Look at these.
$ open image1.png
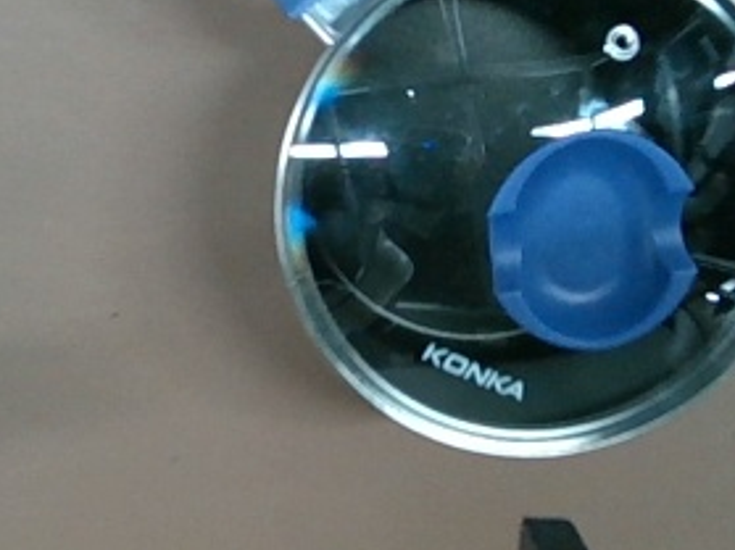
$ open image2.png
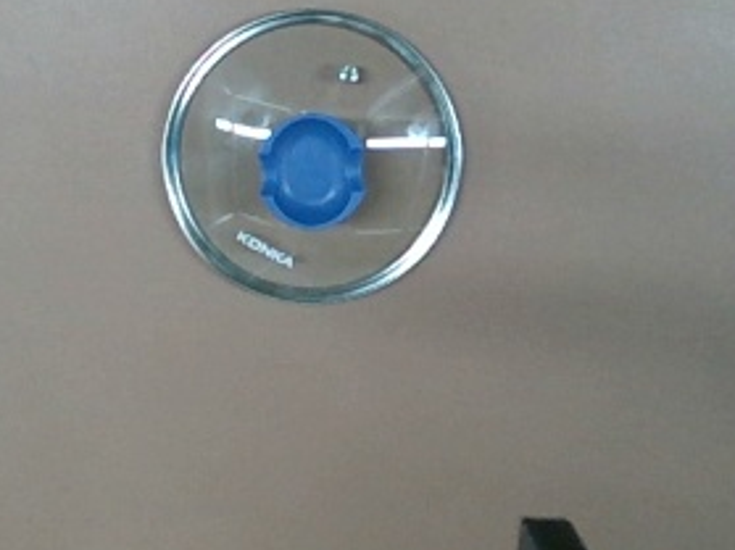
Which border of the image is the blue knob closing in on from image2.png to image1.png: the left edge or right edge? Right edge
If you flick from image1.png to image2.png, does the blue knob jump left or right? Left
